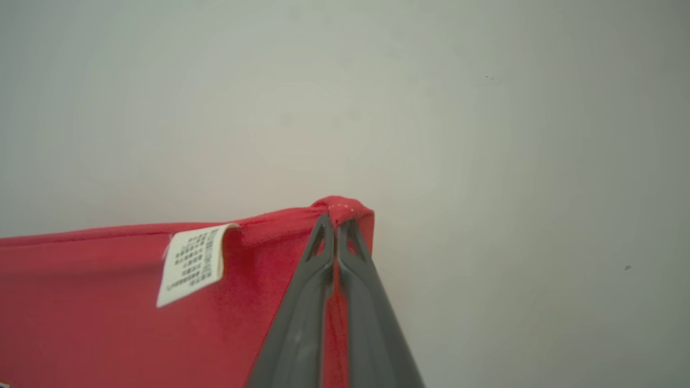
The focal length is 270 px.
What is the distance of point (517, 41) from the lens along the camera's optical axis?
8.08 inches

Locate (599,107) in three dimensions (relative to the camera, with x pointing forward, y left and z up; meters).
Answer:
(0.206, -0.208, 0.068)

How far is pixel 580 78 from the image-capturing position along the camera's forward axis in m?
0.203

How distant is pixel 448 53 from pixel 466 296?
222 mm

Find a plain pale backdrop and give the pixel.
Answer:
(484, 134)

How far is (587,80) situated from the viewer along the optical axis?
20.2 centimetres

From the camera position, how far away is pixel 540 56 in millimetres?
205

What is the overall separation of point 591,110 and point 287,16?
0.866 ft

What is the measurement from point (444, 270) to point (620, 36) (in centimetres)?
23.4

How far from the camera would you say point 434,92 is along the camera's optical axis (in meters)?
0.224

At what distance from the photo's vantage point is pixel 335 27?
221 millimetres

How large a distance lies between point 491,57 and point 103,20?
0.342m

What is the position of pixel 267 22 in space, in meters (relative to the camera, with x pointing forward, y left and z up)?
(0.225, 0.066, 0.145)

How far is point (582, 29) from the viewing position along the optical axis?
0.194m

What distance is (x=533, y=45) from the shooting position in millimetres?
204

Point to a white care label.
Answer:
(191, 263)
